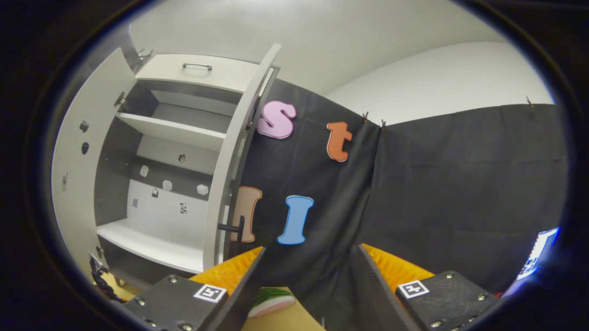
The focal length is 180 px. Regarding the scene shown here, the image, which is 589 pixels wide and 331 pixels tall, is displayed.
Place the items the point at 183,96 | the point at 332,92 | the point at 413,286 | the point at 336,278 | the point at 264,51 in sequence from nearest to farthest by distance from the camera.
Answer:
the point at 413,286 < the point at 183,96 < the point at 336,278 < the point at 264,51 < the point at 332,92

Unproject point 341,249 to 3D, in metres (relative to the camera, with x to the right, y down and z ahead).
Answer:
(0.238, 0.490, 0.780)

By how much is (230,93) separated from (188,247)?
609 millimetres

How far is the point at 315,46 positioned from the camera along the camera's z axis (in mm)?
1346

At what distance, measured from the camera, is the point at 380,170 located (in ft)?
2.842

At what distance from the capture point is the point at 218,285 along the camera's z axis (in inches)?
2.94

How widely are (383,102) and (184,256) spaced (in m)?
1.590

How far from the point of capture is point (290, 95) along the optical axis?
860mm

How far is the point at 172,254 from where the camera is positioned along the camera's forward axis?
1.265ft

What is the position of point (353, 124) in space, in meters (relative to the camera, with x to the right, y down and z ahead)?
(0.335, -0.276, 0.944)

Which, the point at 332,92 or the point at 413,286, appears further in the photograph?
the point at 332,92

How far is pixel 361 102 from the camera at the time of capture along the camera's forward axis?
1415 mm

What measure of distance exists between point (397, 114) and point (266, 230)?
1.153 metres

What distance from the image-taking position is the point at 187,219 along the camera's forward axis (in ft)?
1.782

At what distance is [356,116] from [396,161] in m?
0.393

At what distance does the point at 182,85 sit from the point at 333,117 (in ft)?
2.477

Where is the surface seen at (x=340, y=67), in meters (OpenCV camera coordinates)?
(0.474, -1.229, 1.588)

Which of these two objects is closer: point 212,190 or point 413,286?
point 413,286

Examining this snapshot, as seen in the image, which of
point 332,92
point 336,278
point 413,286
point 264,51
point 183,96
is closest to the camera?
point 413,286

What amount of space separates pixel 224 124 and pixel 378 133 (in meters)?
0.875

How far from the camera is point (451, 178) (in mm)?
507

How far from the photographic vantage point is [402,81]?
3.561ft

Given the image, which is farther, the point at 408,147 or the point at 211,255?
the point at 408,147
